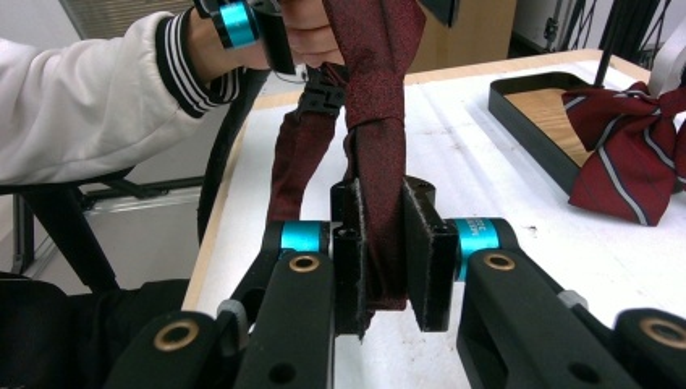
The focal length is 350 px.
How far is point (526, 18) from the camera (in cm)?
215.2
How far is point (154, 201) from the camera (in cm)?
140.9
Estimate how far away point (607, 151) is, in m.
0.262
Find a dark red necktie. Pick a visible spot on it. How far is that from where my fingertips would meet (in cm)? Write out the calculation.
Where the fingertips would meet: pixel (371, 214), depth ≈ 11.2 cm
Dark red necktie: pixel (622, 120), depth ≈ 25.8 cm
Forward = object depth - fingertip depth = 25.8 - 11.2 = 14.6 cm
Right of the fingertips ≈ 19.8 cm
Down from the fingertips ≈ -6.1 cm
Straight-line distance = √(forward² + right² + down²) = √(14.6² + 19.8² + (-6.1)²) = 25.3 cm
